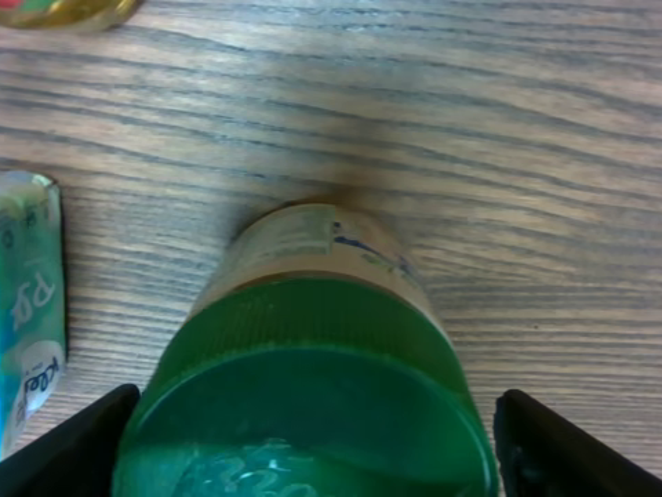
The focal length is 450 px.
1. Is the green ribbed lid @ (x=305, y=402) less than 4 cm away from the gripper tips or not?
Yep.
